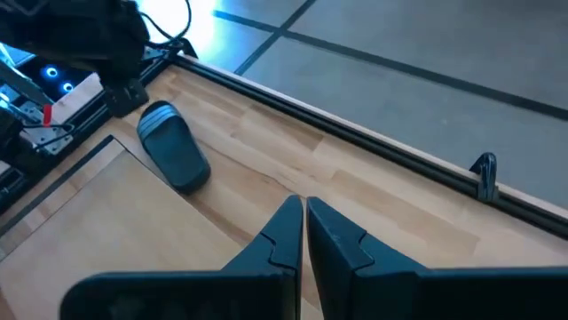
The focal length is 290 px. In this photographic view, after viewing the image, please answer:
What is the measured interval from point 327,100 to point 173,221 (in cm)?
161.1

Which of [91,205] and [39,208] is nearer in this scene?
[91,205]

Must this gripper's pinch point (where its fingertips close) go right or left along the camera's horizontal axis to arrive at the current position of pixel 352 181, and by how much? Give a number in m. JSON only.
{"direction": "right", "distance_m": 0.104}

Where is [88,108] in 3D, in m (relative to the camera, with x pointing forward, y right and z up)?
(0.678, -0.459, 0.120)

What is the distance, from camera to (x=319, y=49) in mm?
2105

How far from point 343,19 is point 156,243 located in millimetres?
2338

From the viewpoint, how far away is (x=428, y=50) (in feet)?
6.228

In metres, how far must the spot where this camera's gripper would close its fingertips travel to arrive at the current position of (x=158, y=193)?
0.290

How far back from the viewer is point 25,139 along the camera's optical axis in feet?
1.871

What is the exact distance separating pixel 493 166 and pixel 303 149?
11.50 inches

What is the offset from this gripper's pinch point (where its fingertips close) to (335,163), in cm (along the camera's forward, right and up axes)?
(39.8, 8.1, 1.3)

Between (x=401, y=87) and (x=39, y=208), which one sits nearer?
(x=39, y=208)

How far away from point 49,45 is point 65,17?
3.7cm

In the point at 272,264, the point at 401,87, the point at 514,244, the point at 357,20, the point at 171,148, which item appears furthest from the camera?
the point at 357,20

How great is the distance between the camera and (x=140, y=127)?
1.847 ft

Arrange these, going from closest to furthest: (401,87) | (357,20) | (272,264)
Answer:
(272,264) < (401,87) < (357,20)

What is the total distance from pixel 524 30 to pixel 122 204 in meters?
2.439

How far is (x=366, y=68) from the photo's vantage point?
1.920m

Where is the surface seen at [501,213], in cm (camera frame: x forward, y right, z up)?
(41.2, 31.3, -7.7)

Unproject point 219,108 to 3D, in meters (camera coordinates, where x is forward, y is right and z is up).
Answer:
(0.633, -0.139, 0.111)

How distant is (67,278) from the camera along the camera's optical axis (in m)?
0.309

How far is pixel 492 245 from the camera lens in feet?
1.290

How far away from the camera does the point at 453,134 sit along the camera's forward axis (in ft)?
5.034

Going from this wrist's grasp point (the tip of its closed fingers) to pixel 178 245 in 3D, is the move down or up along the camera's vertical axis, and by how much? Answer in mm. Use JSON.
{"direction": "down", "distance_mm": 72}

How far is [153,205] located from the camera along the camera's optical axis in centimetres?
34.0

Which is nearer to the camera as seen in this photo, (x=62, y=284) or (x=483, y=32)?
(x=62, y=284)

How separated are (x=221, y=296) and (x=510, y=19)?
8.481ft
